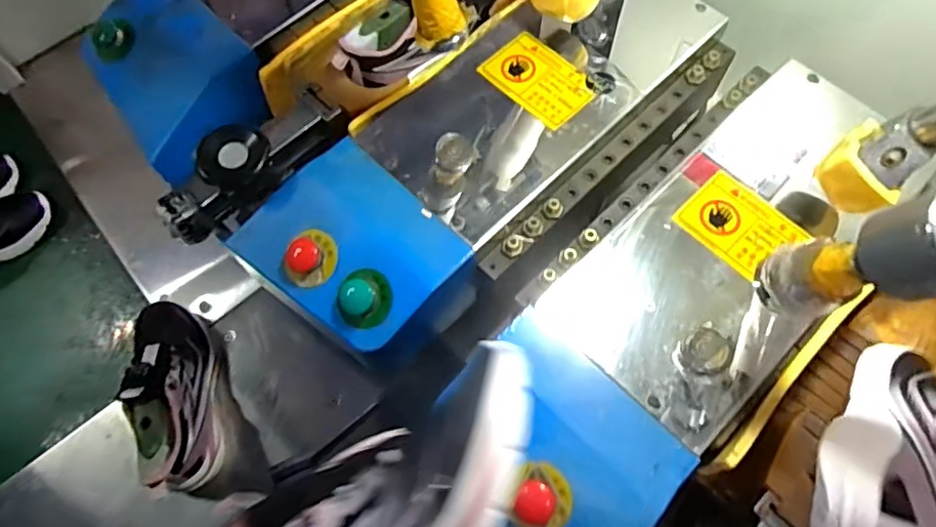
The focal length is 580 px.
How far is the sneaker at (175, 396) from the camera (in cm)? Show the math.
Opposite edges: (174, 302), (176, 489)
Real size across the line of sight ≈ 22.5 cm
Apparent size = sqrt((176 - 174)^2 + (489 - 302)^2) = 187 px
Distance = focal length * real size / apparent size = 580 * 22.5 / 187 = 69.8 cm
